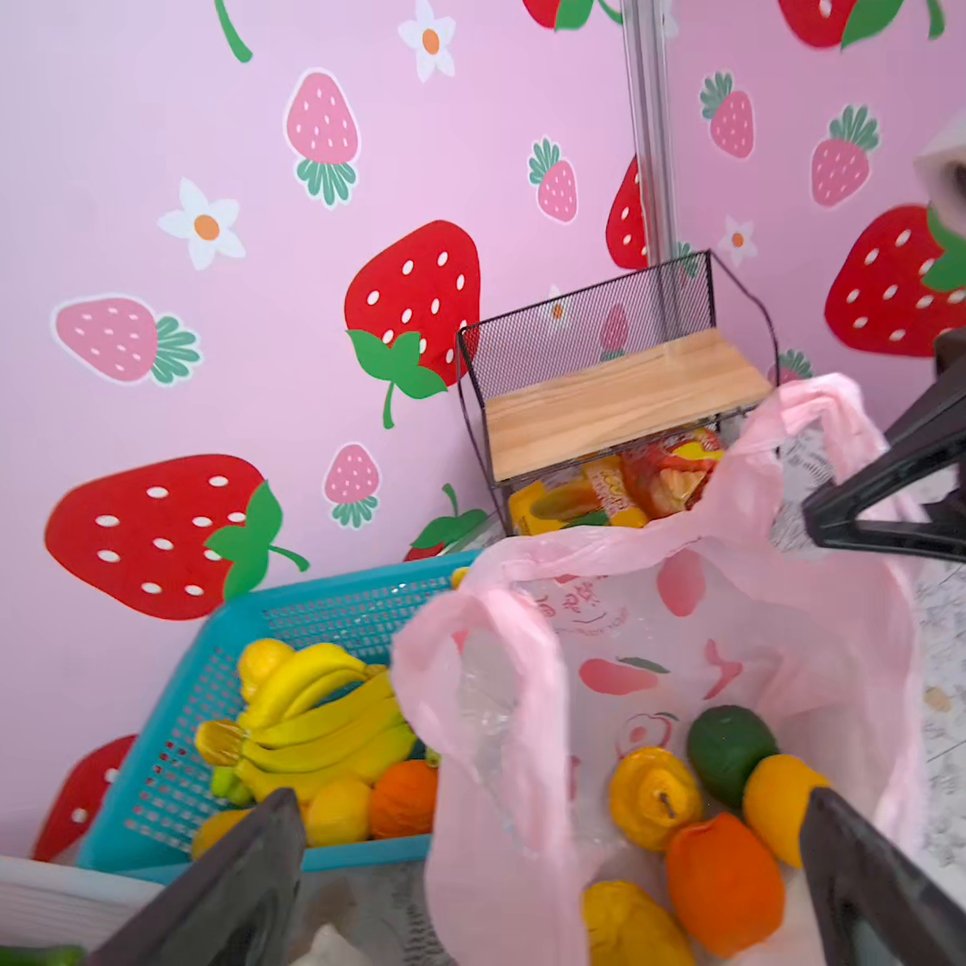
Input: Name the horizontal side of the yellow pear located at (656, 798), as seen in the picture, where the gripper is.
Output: Left
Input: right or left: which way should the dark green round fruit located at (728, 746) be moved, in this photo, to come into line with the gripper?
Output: Left
